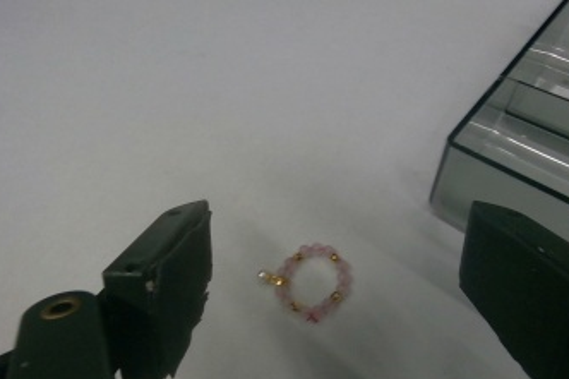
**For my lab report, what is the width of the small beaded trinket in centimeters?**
2.6 centimetres

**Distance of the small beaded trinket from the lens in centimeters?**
13.8 centimetres

